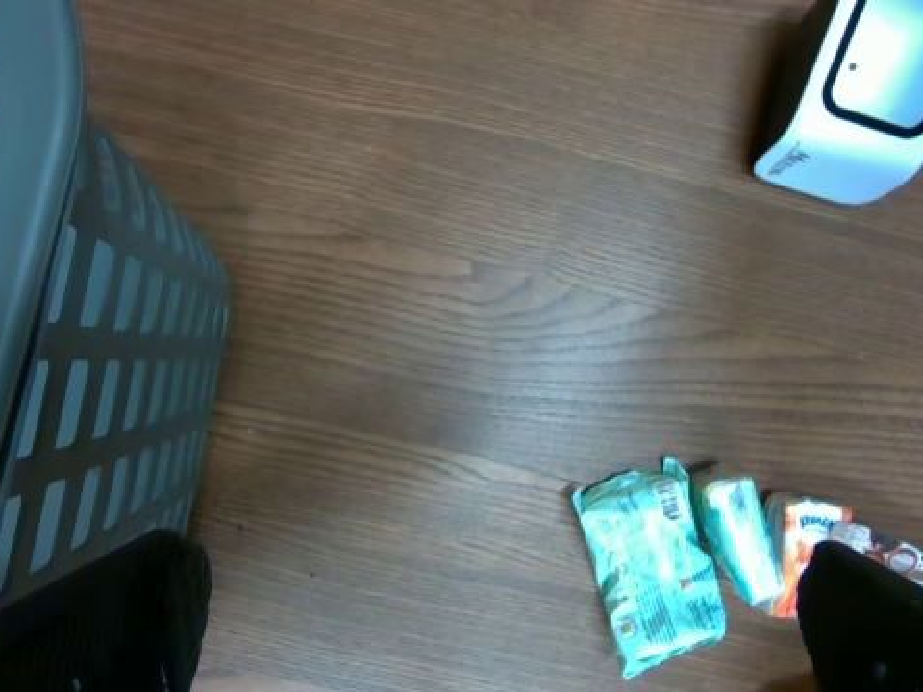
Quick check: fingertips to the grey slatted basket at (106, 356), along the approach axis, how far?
The along-axis distance from the fingertips to the grey slatted basket at (106, 356) works out to 4 inches.
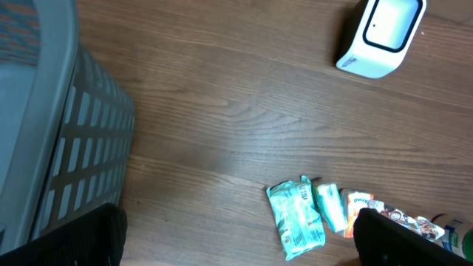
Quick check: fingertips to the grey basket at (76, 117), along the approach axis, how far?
The along-axis distance from the fingertips to the grey basket at (76, 117) works out to 3 inches.
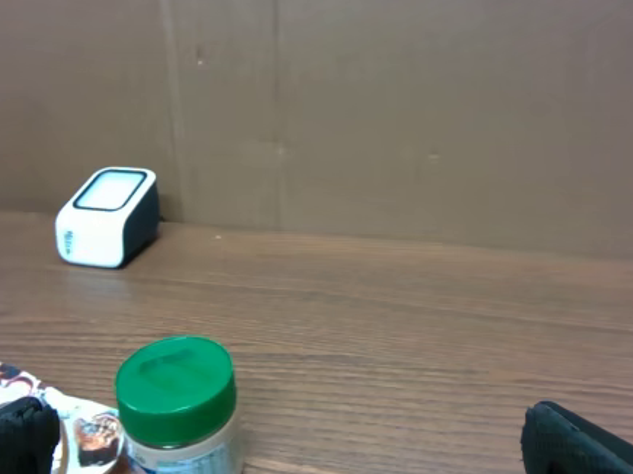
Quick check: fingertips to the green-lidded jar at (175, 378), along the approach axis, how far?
The along-axis distance from the fingertips to the green-lidded jar at (175, 378) works out to 5 inches.
